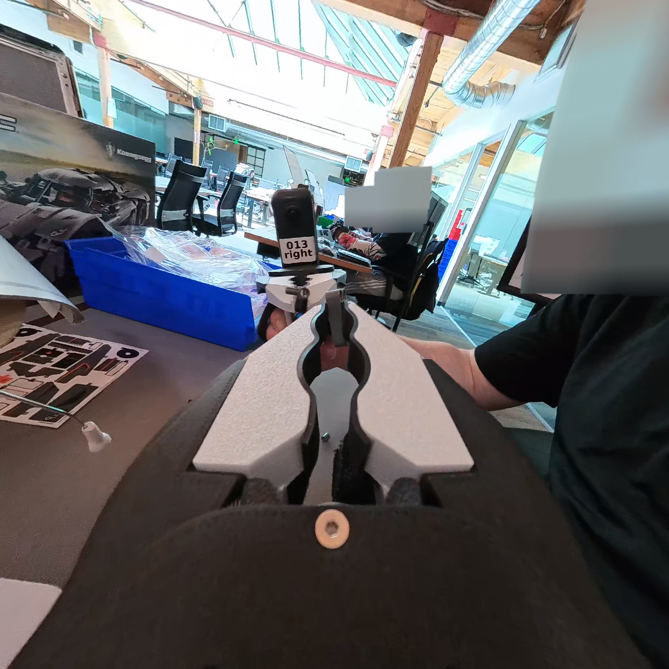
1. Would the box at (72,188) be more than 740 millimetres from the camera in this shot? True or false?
False.
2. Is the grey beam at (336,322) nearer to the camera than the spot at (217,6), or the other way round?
The grey beam at (336,322).
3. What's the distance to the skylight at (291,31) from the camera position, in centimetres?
About 456.5 centimetres.
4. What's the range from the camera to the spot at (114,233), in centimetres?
About 43.1 centimetres.
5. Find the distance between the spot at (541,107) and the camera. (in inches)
About 117.0 inches.
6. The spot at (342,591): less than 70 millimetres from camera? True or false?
True.
